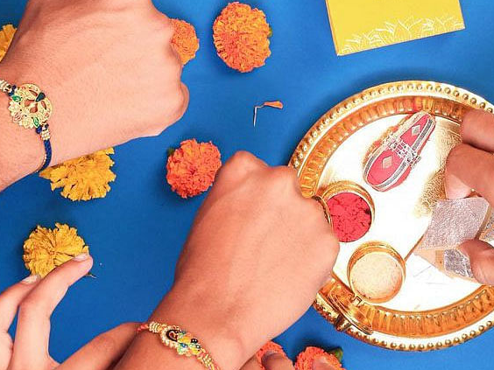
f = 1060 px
the golden puja thali measured length: 187 millimeters.
camera depth of the golden puja thali: 753 millimeters.
depth of the gold bangle at (186, 347): 569 millimeters.
